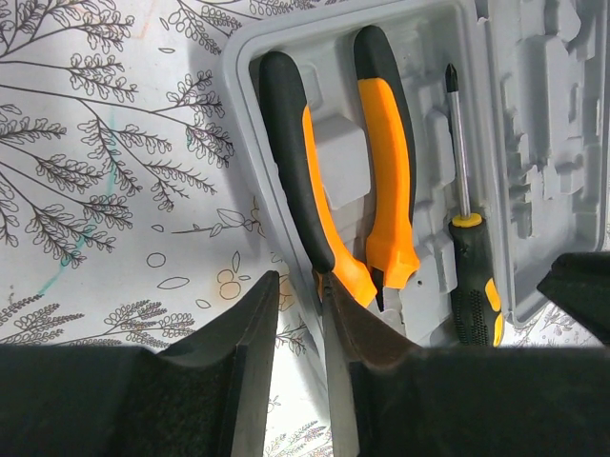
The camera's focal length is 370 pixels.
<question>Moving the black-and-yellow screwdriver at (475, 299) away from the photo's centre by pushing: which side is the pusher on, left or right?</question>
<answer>left</answer>
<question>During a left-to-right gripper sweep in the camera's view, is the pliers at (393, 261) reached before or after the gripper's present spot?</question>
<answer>after</answer>
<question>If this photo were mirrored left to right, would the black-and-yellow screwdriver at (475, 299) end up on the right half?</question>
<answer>no</answer>
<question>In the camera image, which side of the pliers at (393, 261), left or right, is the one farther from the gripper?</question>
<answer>right</answer>
